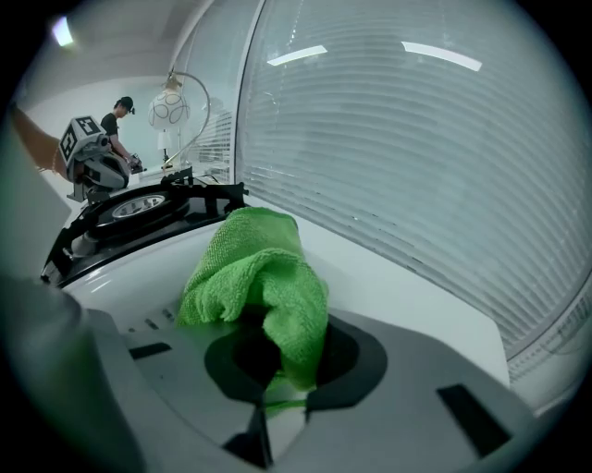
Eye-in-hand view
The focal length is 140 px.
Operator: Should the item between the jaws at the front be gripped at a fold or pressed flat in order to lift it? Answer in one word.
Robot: Fold
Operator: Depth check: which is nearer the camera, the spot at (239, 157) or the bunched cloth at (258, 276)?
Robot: the bunched cloth at (258, 276)
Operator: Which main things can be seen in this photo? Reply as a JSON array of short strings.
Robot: ["green cloth", "gripper jaws", "black stove-like object", "white surface", "window blinds", "lamp with a round patterned shade", "person in a dark cap", "second hand-held device with black-and-white markers"]
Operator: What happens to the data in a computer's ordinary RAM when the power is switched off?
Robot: It is lost, because ordinary RAM needs power to hold its data.
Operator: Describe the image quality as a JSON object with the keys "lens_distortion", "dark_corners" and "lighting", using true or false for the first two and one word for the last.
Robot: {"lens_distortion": true, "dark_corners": true, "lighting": "bright"}
